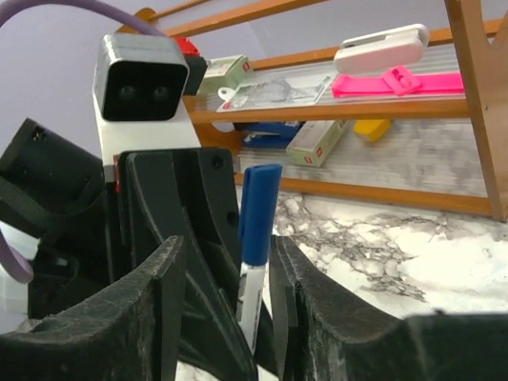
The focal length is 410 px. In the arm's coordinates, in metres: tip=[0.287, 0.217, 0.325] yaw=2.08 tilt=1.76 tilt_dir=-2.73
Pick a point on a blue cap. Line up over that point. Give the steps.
Blue cap: pixel (263, 175)
Where the gripper would land: (258, 280)
Offset right in the picture ≈ 0.020 m
Offset up in the picture ≈ 0.015 m
Picture right, in the arm's axes = (cos(yaw), sin(yaw)) = (cos(2.08), sin(2.08)) = (-0.487, 0.873)
Picture up, in the arm's axes = (-sin(yaw), cos(yaw)) = (-0.873, -0.487)
Move = offset right × picture right + offset up × picture up = 0.020 × (-0.487, 0.873) + 0.015 × (-0.873, -0.487) = (-0.023, 0.010) m
New position = tip + move = (0.287, 0.217) + (-0.023, 0.010) = (0.264, 0.227) m
Length of the move = √((-0.023)² + 0.010²) = 0.025 m
Lined up to begin with (within 0.02 m)? 0.025 ≥ 0.02, so no
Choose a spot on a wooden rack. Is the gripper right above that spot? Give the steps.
Wooden rack: pixel (490, 106)
Where the gripper would land: (258, 280)
Offset right in the picture ≈ 0.169 m
Offset up in the picture ≈ 0.221 m
Picture right, in the arm's axes = (cos(yaw), sin(yaw)) = (cos(2.08), sin(2.08)) = (-0.487, 0.873)
Picture up, in the arm's axes = (-sin(yaw), cos(yaw)) = (-0.873, -0.487)
Move = offset right × picture right + offset up × picture up = 0.169 × (-0.487, 0.873) + 0.221 × (-0.873, -0.487) = (-0.275, 0.040) m
New position = tip + move = (0.287, 0.217) + (-0.275, 0.040) = (0.012, 0.257) m
Length of the move = √((-0.275)² + 0.040²) = 0.278 m
Lined up (within 0.02 m)? 0.278 ≥ 0.02, so no
